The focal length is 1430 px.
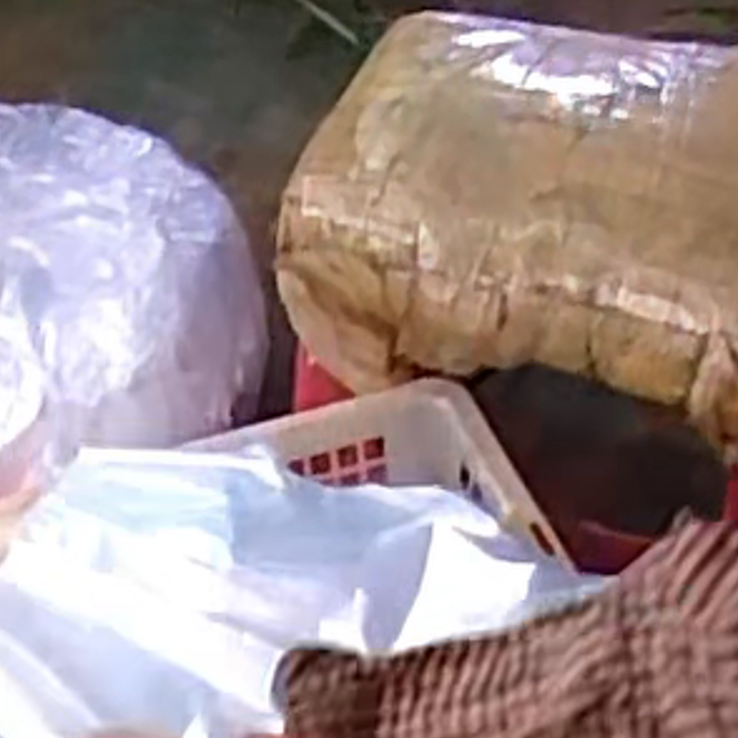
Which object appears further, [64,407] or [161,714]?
[64,407]

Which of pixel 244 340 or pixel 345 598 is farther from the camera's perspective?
pixel 244 340

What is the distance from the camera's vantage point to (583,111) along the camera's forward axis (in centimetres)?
77.6

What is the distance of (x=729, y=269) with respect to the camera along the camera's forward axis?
0.69 metres

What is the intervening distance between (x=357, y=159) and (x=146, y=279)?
0.488ft

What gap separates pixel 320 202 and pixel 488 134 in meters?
0.10

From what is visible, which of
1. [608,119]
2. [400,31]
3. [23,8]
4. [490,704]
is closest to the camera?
[490,704]

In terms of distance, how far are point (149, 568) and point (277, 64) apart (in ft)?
2.40

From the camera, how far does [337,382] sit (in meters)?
0.80

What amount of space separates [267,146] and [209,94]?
0.09 metres

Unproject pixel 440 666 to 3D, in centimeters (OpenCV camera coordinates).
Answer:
(2.3, 9.6, 47.7)

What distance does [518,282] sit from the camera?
701 millimetres

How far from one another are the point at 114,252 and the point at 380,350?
175 mm

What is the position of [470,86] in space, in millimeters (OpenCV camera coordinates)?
(58, -160, 799)

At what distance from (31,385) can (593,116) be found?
1.125ft

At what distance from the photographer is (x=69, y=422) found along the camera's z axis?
790mm

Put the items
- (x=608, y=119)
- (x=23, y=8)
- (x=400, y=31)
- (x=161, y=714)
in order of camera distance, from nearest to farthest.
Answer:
(x=161, y=714) → (x=608, y=119) → (x=400, y=31) → (x=23, y=8)

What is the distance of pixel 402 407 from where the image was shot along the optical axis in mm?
779

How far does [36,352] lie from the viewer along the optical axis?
2.653 feet

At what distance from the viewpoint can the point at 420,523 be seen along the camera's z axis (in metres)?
0.70

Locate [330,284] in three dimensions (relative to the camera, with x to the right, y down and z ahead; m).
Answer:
(-0.020, -0.045, 0.753)

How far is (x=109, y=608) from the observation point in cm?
68.0

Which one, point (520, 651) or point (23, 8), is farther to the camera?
point (23, 8)
